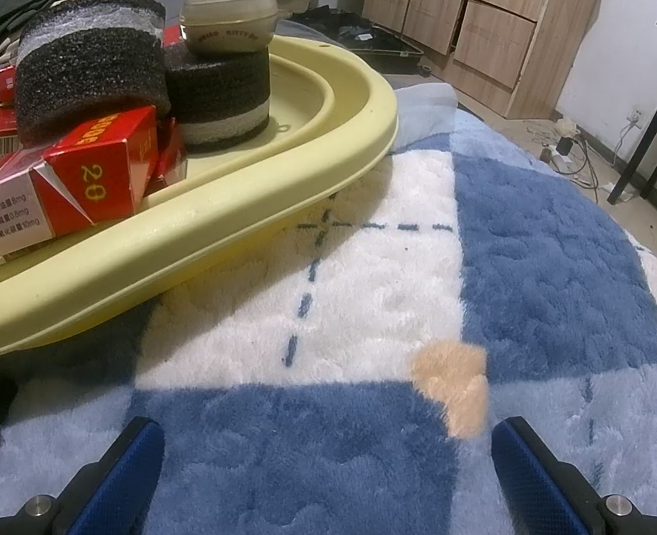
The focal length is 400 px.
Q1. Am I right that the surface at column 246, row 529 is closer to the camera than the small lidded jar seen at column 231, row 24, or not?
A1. Yep.

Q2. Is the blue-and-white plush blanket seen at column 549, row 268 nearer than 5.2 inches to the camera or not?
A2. Nope.

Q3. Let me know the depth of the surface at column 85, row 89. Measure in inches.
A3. 6 inches.

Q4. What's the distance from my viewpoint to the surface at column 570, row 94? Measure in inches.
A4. 60 inches.

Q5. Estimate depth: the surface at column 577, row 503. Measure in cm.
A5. 6 centimeters.

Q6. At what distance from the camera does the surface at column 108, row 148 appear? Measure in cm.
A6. 12 centimeters.

